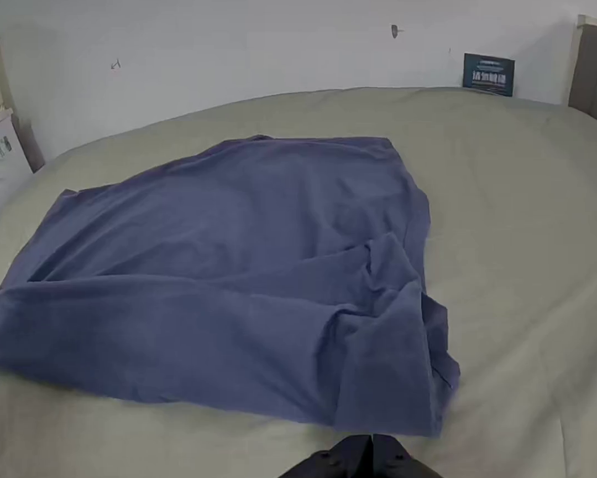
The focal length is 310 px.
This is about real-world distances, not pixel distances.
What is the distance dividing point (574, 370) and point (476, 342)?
3.05 inches

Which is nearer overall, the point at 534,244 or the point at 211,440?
the point at 211,440

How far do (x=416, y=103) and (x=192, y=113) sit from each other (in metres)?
0.732

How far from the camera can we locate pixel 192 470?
154 millimetres

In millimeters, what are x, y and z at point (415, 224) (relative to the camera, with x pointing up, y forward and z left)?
(15, 272, -105)

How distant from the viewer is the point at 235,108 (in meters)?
0.894

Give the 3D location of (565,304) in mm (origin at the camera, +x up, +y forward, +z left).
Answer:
(-44, 183, -210)

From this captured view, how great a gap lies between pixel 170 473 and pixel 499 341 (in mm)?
241

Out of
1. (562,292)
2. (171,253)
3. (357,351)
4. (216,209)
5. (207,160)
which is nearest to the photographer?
(357,351)

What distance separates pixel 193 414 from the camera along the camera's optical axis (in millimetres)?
184

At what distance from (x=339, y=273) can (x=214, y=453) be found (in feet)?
0.496

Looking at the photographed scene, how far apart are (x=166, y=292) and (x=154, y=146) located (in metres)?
0.620

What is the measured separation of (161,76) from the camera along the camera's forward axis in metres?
1.000

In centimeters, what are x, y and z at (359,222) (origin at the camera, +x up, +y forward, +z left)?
(1.5, 28.2, -5.5)

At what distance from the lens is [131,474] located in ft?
0.511

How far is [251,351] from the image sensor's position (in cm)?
18.8

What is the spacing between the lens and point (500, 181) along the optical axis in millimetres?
334

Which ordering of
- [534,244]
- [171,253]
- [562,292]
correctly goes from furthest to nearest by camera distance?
[171,253] → [534,244] → [562,292]

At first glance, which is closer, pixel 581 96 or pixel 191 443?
pixel 191 443

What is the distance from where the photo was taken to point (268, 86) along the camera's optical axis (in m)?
0.987

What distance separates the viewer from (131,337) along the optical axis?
0.726 feet

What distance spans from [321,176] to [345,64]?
2.460 ft

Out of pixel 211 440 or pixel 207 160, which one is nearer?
pixel 211 440
